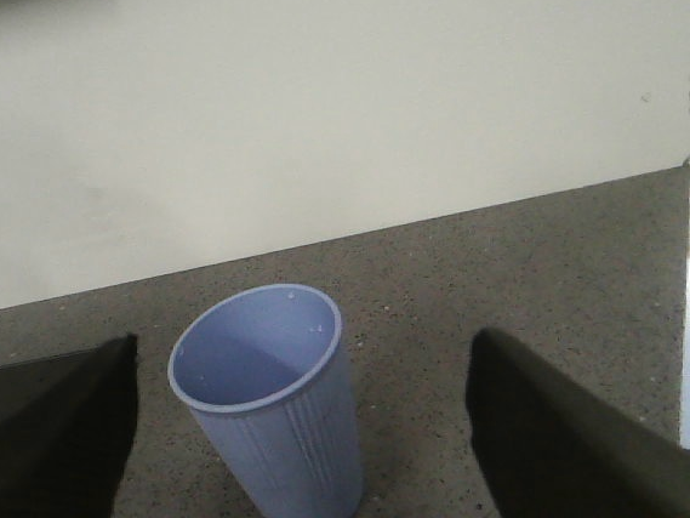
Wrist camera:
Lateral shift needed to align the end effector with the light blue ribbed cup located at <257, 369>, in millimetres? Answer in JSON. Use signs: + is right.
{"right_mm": -25}
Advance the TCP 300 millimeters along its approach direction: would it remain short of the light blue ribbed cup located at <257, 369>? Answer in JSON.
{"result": false}
